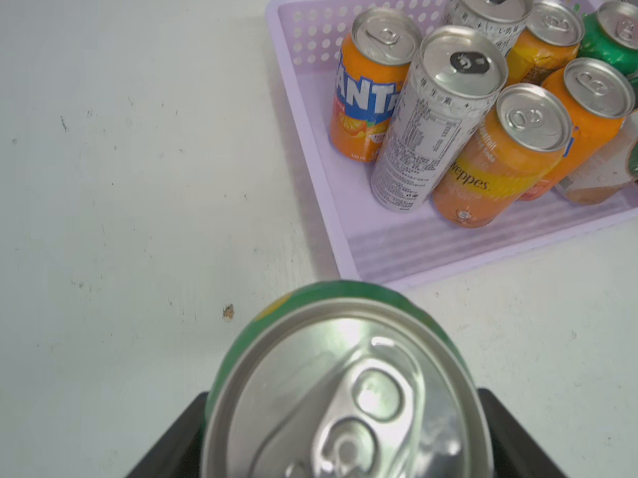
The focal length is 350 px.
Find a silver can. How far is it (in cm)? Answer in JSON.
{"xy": [455, 79], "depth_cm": 21.0}
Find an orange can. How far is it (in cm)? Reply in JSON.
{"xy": [382, 42], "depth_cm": 25.5}
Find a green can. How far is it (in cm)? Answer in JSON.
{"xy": [622, 31], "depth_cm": 29.7}
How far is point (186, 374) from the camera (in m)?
0.26
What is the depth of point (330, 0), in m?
0.32
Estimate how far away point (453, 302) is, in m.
0.30
